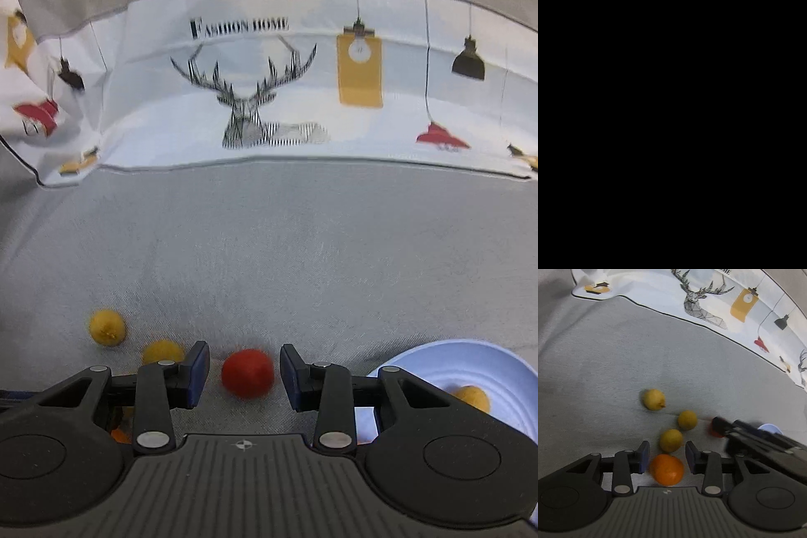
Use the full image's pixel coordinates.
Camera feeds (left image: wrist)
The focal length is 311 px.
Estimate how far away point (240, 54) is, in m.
0.328
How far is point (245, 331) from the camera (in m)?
0.203
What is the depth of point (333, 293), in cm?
21.1
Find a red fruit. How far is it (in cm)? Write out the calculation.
Position in the image: (248, 373)
Opposite edges: (245, 348), (249, 400)
Size in the image = sqrt((249 - 245)**2 + (400 - 348)**2) = 52 px
True size ~ 3.1 cm
Depth = focal length * true size / size in the image = 311 * 3.1 / 52 = 18.5 cm
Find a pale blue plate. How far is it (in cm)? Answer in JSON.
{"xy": [497, 372], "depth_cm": 14.4}
